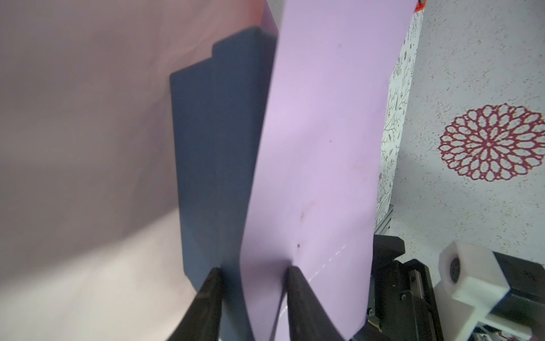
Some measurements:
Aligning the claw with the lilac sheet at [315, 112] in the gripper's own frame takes 1 in right and 3 in up.
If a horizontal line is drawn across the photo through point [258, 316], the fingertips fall above it.
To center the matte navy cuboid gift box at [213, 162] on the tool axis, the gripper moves 1 in left and 2 in up.
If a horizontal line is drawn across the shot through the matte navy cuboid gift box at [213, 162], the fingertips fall below it.
